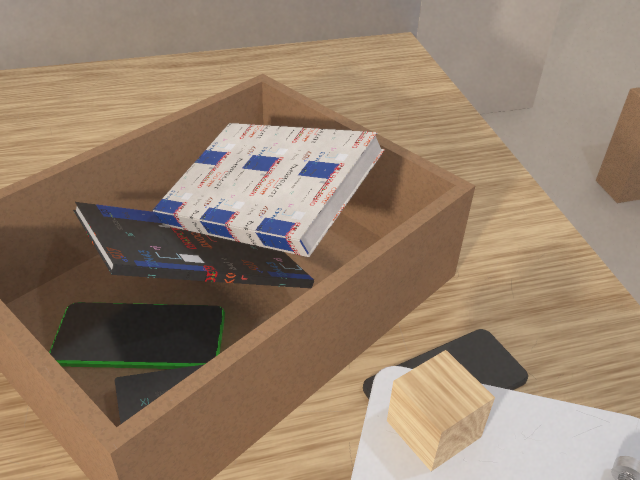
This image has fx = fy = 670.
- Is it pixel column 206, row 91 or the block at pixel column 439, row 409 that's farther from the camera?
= pixel column 206, row 91
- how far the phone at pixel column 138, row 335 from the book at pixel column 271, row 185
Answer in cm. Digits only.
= 19.1
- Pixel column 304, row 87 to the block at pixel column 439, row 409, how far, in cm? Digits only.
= 70.2
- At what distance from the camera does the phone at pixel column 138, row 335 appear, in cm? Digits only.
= 62.9
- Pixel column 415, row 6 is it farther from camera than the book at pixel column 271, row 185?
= Yes
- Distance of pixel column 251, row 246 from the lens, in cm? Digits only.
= 68.2
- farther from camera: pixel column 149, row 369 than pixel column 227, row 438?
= Yes
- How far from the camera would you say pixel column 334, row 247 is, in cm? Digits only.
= 74.1
